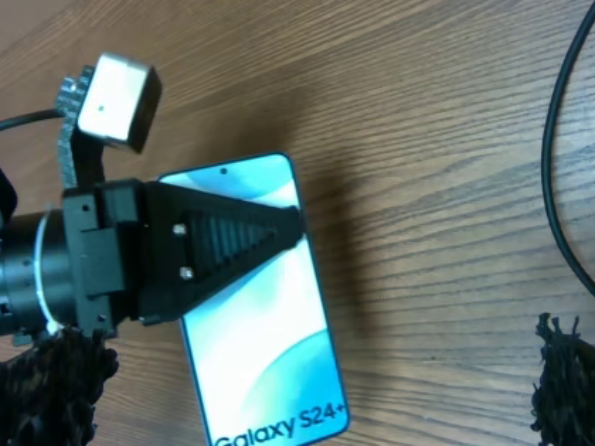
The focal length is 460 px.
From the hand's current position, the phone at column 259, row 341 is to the left.
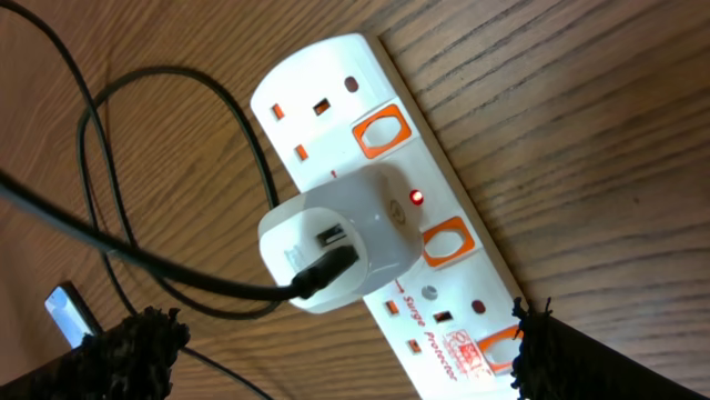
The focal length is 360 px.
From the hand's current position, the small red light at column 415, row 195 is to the right.
